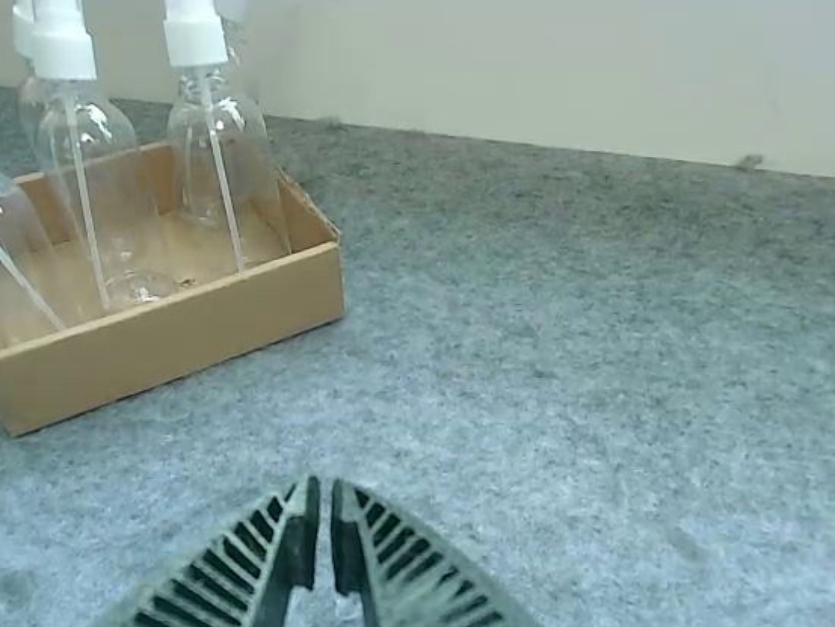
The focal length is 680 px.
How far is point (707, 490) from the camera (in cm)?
23.4
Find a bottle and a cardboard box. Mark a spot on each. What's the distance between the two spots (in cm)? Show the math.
Bottle: at (88, 151), depth ≈ 28.3 cm
Cardboard box: at (58, 376), depth ≈ 26.5 cm
Offset in the image plane ≈ 9.3 cm
Depth offset = 28.3 - 26.5 = 1.8 cm
Straight-line distance = √(offset in the image plane² + depth offset²) = √(9.3² + 1.8²) = 9.5 cm
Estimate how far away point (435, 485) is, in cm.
24.4
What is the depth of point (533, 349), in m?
0.29
